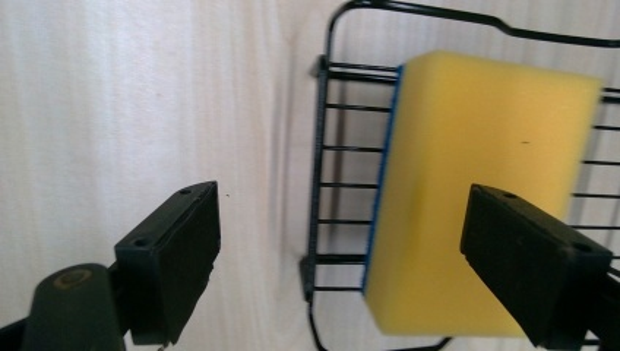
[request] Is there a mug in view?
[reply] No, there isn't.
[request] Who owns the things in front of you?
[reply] I can't tell from the photo.
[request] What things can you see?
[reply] I can see a yellow sponge with a blue side, a black wire rack, a pale wood-grain surface and my black gripper fingers.
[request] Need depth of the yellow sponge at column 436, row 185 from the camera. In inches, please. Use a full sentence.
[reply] From where the picture was taken, the yellow sponge at column 436, row 185 is about 4.6 inches away.
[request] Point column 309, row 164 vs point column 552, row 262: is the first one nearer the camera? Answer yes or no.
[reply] no
